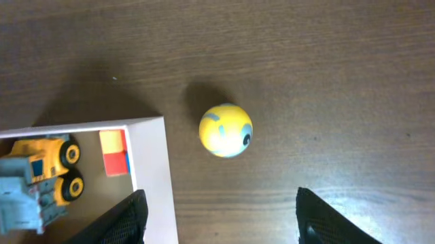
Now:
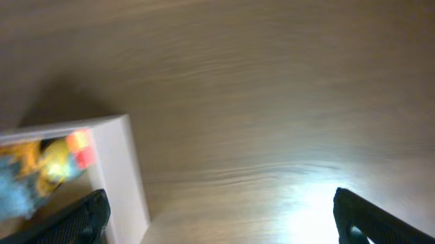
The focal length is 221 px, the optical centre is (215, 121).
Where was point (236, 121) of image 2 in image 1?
[294, 132]
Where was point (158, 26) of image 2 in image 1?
[207, 16]
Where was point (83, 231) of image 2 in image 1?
on the gripper
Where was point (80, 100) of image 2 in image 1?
[110, 98]
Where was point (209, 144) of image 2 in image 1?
[258, 158]
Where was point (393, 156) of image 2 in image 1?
out of view
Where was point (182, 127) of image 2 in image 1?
hidden
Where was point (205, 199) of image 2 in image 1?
[249, 225]
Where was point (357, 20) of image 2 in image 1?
out of view
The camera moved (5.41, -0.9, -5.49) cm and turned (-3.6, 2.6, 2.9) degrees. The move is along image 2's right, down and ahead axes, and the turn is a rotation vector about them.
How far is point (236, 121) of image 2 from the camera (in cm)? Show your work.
In image 1: (294, 132)
Lens distortion: small
Without the rotation = (294, 132) rotated by (3.6, -2.6, -2.9) degrees = (283, 114)
Shift in x = 283 - 236 = 47 px
Pixels from centre = 283 - 215 = 68 px
Depth = (focal length * move right - pixels from centre * move ahead) / shift = (221 * 5.41 - 68 * (-5.49)) / 47 = (1195.61 - (-373.32)) / 47 = 1568.93 / 47 = 33.4 cm
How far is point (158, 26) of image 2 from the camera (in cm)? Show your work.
In image 1: (207, 16)
Lens distortion: small
Without the rotation = (207, 16) rotated by (3.6, -2.6, -2.9) degrees = (191, -1)
Shift in x = 191 - 158 = 33 px
Pixels from centre = 191 - 215 = -24 px
Depth = (focal length * move right - pixels from centre * move ahead) / shift = (221 * 5.41 - (-24) * (-5.49)) / 33 = (1195.61 - 131.76) / 33 = 1063.85 / 33 = 32.2 cm
